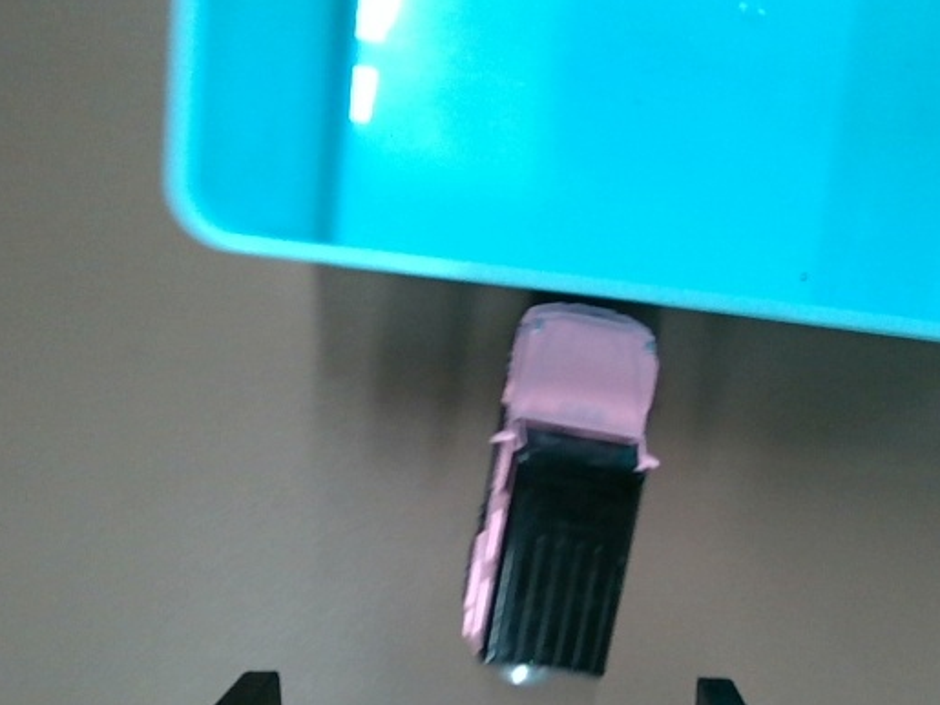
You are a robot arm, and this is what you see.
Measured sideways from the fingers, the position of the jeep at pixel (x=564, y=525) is 19 mm to the right.
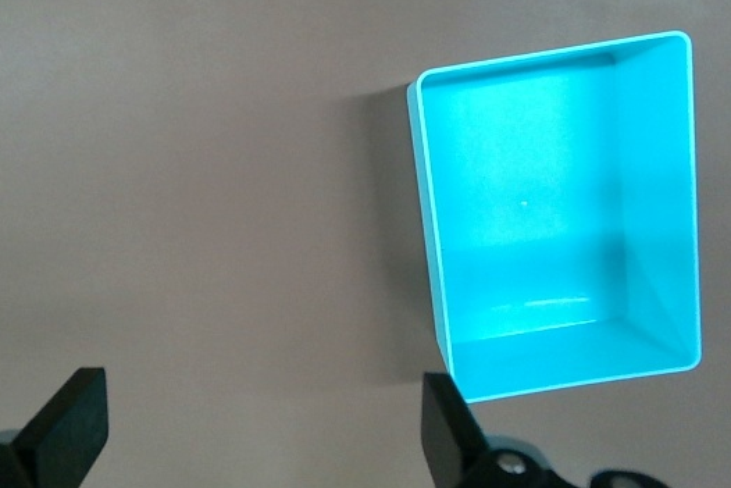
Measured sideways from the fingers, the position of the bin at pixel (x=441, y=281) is 144 mm to the right.
